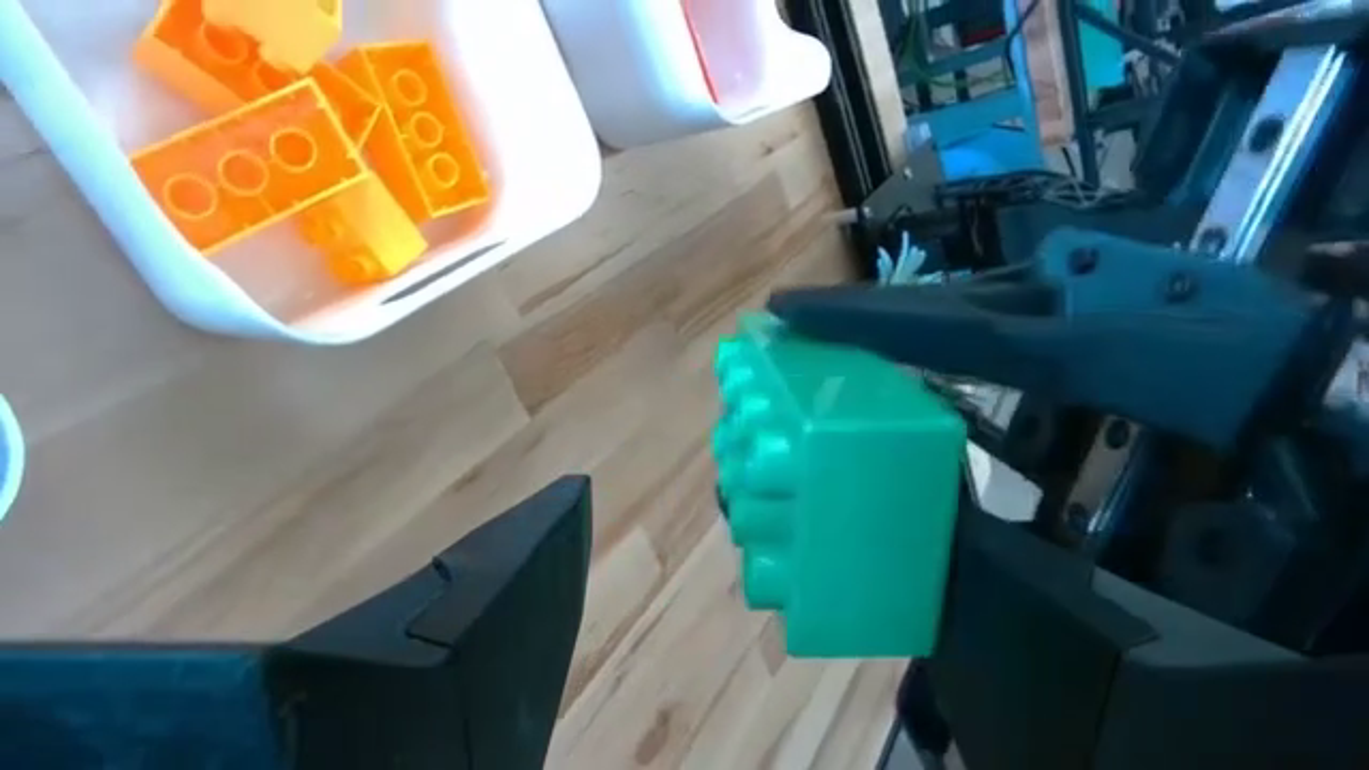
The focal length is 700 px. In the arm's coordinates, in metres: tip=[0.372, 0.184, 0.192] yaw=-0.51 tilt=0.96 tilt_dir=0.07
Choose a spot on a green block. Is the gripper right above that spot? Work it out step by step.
Green block: pixel (839, 439)
Where the gripper would land: (268, 492)
Offset right in the picture ≈ -0.018 m, ignoring height (the point only appears right of the landing spot because of the viewpoint)
Offset up in the picture ≈ 0.009 m
Picture right, in the arm's axes = (cos(yaw), sin(yaw)) = (cos(-0.51), sin(-0.51)) = (0.873, -0.488)
Picture up, in the arm's axes = (-sin(yaw), cos(yaw)) = (0.488, 0.873)
Move = offset right × picture right + offset up × picture up = -0.018 × (0.873, -0.488) + 0.009 × (0.488, 0.873) = (-0.011, 0.017) m
New position = tip + move = (0.372, 0.184) + (-0.011, 0.017) = (0.361, 0.201) m
Distance to move = √((-0.011)² + 0.017²) = 0.02025 m
Lined up (within 0.02 m)? 0.02025 ≥ 0.02, so no
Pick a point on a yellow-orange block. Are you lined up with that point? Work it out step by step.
Yellow-orange block: pixel (358, 225)
Where the gripper would land: (268, 492)
Offset right in the picture ≈ 0.011 m
Offset up in the picture ≈ 0.092 m
Picture right, in the arm's axes = (cos(yaw), sin(yaw)) = (cos(-0.51), sin(-0.51)) = (0.873, -0.488)
Picture up, in the arm's axes = (-sin(yaw), cos(yaw)) = (0.488, 0.873)
Move = offset right × picture right + offset up × picture up = 0.011 × (0.873, -0.488) + 0.092 × (0.488, 0.873) = (0.054, 0.075) m
New position = tip + move = (0.372, 0.184) + (0.054, 0.075) = (0.426, 0.259) m
Distance to move = √(0.054² + 0.075²) = 0.092 m
Lined up (within 0.02 m)? 0.092 ≥ 0.02, so no
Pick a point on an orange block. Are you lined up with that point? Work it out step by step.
Orange block: pixel (244, 170)
Where the gripper would land: (268, 492)
Offset right in the picture ≈ -0.026 m
Offset up in the picture ≈ 0.099 m
Picture right, in the arm's axes = (cos(yaw), sin(yaw)) = (cos(-0.51), sin(-0.51)) = (0.873, -0.488)
Picture up, in the arm's axes = (-sin(yaw), cos(yaw)) = (0.488, 0.873)
Move = offset right × picture right + offset up × picture up = -0.026 × (0.873, -0.488) + 0.099 × (0.488, 0.873) = (0.026, 0.099) m
New position = tip + move = (0.372, 0.184) + (0.026, 0.099) = (0.398, 0.283) m
Distance to move = √(0.026² + 0.099²) = 0.102 m
Lined up (within 0.02 m)? 0.102 ≥ 0.02, so no
